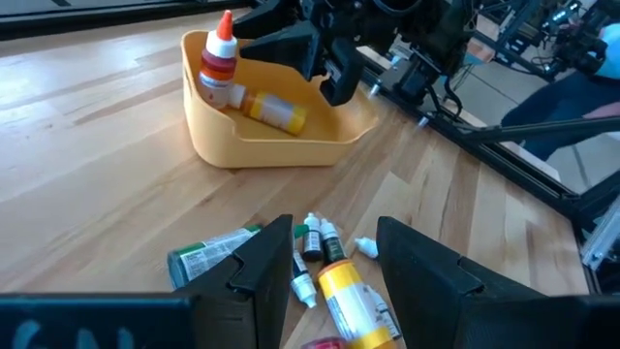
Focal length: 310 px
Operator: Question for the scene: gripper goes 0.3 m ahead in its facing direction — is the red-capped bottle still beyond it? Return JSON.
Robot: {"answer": false}
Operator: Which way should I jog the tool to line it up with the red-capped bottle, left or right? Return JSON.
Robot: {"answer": "left"}
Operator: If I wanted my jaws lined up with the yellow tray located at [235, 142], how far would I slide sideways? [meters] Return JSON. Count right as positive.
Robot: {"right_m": -0.083}
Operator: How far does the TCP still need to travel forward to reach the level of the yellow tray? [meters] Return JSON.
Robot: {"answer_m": 0.195}
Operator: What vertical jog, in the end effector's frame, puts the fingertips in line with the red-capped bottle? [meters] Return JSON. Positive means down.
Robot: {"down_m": -0.052}
